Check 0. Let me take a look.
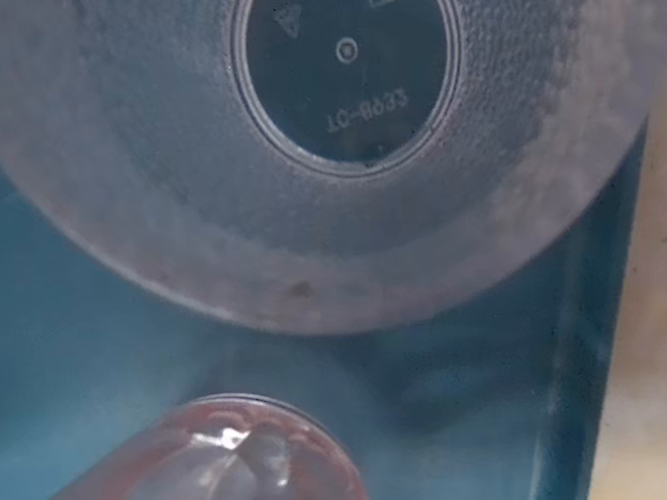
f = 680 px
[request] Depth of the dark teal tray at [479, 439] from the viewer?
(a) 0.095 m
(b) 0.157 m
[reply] b
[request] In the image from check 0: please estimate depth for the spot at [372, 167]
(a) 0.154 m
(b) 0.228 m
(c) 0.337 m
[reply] a
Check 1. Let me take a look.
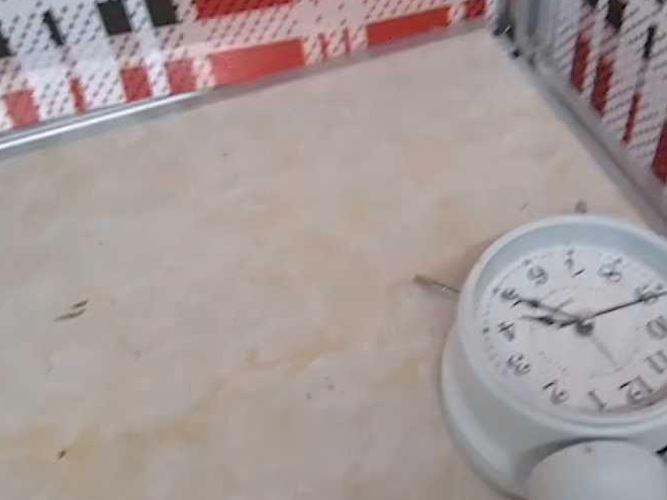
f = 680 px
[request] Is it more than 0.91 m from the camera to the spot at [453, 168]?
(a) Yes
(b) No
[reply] b
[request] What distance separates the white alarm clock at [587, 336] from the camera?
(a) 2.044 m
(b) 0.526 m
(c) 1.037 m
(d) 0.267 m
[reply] d
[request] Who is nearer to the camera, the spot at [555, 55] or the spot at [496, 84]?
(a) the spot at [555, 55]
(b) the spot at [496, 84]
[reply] b
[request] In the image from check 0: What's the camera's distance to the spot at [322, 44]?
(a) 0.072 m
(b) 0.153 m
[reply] b
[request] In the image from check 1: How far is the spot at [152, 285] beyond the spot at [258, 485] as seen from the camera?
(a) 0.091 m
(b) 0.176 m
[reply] a
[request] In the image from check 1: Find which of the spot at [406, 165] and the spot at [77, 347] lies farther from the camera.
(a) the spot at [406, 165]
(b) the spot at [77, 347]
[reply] a
